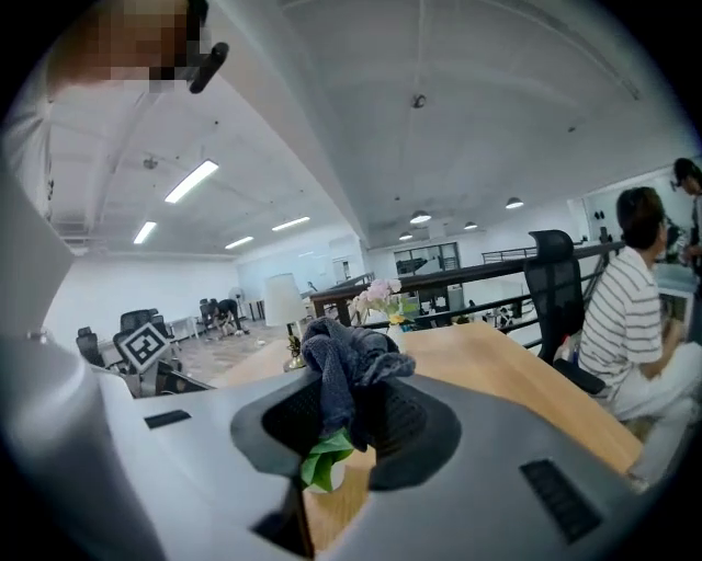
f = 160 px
Along the viewing direction, how far away is the point at [238, 180], in meters? Round it. Number only.
Answer: 2.7
how far apart the point at [405, 149] and the point at [427, 165]
In meters, please. Round it. Number only.
Answer: 0.9
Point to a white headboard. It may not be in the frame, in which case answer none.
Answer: none
